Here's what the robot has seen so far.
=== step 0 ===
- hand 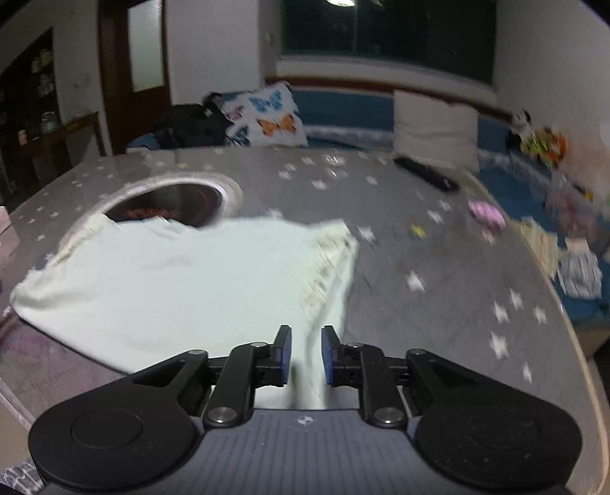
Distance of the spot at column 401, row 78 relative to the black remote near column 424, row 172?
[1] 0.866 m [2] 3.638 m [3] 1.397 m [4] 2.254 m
4

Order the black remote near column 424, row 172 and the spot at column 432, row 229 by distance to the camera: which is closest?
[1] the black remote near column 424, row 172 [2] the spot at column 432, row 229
2

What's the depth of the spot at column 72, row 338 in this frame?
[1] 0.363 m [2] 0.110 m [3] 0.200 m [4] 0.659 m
3

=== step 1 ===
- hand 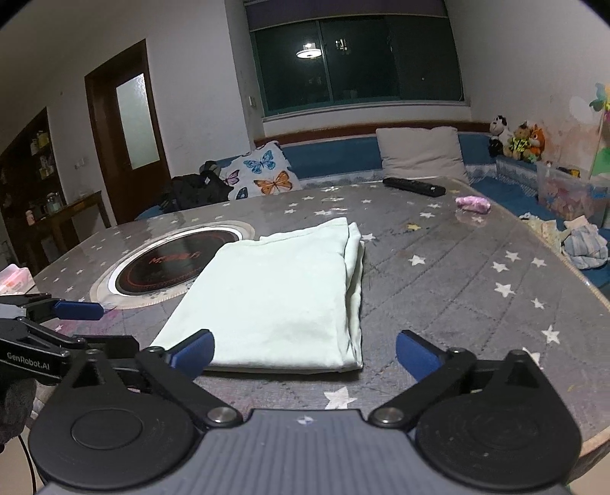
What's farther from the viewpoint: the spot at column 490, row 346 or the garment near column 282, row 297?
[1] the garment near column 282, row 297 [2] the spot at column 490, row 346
1

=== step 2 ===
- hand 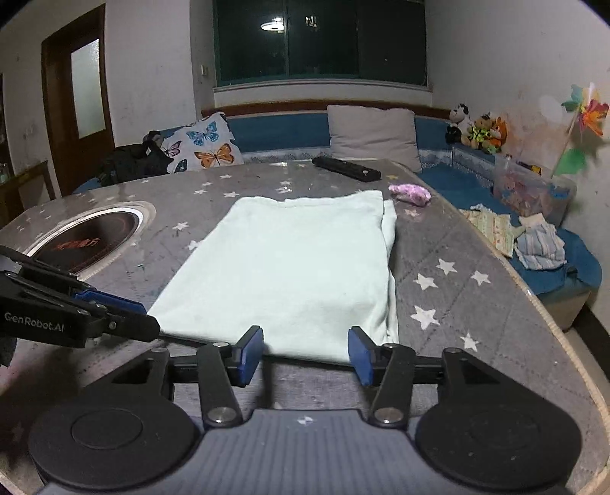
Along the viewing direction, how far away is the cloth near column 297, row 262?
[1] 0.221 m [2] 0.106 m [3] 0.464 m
1

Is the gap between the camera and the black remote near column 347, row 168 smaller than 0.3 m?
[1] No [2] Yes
1

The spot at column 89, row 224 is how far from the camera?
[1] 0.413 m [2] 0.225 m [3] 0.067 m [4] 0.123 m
1

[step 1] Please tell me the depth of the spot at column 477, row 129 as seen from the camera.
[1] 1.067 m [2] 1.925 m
2

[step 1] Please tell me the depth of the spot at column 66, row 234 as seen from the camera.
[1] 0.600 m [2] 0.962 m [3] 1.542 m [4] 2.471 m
4

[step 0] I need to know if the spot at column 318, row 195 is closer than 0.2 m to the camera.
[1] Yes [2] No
2

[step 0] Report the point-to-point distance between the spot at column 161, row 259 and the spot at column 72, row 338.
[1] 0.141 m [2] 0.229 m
1

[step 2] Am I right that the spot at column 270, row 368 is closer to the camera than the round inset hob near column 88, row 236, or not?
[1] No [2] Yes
2

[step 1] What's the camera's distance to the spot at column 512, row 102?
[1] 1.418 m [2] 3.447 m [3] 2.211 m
1

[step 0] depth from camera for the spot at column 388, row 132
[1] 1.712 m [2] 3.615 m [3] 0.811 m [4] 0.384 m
1

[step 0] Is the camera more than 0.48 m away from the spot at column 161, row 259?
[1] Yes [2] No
2

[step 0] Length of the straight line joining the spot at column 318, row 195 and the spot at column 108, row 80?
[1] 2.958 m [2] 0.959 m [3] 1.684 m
1

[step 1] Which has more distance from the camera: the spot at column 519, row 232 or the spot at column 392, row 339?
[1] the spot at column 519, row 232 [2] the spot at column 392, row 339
1

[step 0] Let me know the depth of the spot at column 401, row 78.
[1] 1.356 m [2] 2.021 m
2

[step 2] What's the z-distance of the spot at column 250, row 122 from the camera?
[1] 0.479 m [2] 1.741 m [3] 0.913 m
2

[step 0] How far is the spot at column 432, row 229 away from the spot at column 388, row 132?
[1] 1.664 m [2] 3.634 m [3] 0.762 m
1

